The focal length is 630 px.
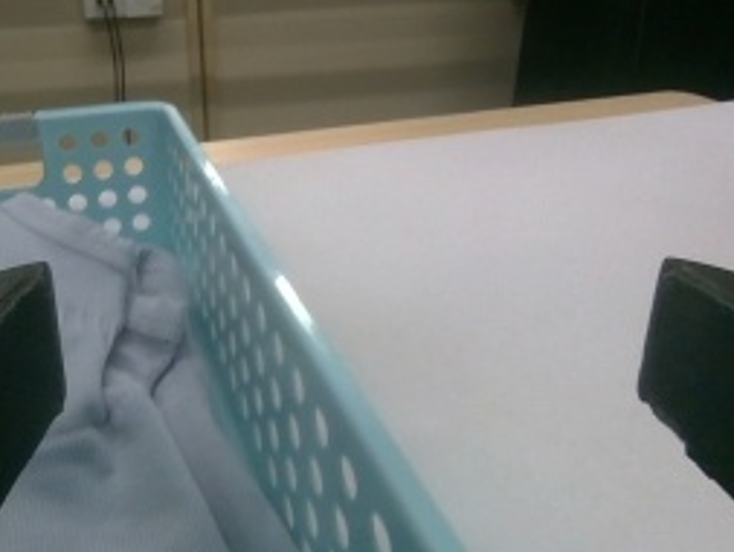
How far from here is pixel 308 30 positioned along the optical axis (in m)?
1.559

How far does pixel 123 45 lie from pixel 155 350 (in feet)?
4.346

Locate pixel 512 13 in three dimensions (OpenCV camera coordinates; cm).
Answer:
(41.4, -76.2, 185.1)

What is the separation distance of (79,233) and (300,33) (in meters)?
1.452

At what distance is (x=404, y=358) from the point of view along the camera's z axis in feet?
0.924

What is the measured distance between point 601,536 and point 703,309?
15.6cm

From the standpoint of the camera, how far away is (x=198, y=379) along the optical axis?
8.18 inches

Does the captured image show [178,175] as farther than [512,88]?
No

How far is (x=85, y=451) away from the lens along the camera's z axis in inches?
6.95

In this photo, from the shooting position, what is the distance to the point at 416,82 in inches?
71.10

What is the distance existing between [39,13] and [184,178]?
4.006 ft

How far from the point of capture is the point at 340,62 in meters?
1.650

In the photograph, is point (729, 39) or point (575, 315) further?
point (729, 39)

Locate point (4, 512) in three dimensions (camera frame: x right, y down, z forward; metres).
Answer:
(-0.100, 0.065, 0.164)

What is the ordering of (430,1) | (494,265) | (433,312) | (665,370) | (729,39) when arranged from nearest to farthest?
1. (665,370)
2. (433,312)
3. (494,265)
4. (729,39)
5. (430,1)

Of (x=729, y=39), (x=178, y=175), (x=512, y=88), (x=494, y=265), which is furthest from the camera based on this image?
(x=512, y=88)

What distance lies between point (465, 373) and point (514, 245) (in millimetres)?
125

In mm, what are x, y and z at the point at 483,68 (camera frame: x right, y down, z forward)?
(339, -618, 1899)

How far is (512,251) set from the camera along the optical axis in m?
0.371

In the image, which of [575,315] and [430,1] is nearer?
[575,315]

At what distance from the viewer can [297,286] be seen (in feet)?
1.060

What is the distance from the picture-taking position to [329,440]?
14.2 centimetres

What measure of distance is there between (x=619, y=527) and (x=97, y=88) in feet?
4.604
